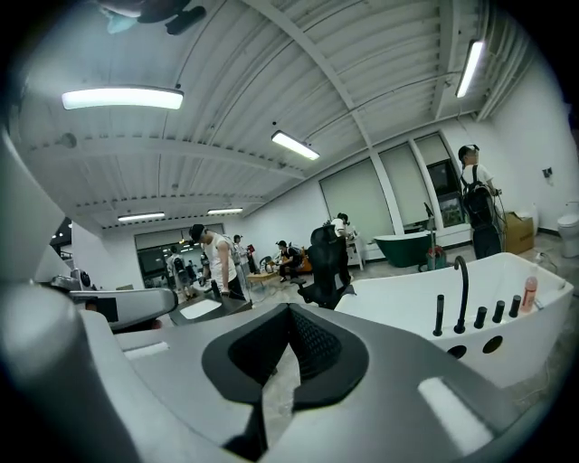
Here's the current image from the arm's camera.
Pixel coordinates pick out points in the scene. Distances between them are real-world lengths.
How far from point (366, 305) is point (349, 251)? About 2.19 metres apart.
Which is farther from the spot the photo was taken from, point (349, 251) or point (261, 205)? Probably point (261, 205).
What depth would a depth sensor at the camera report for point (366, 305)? The depth is 0.84 metres.
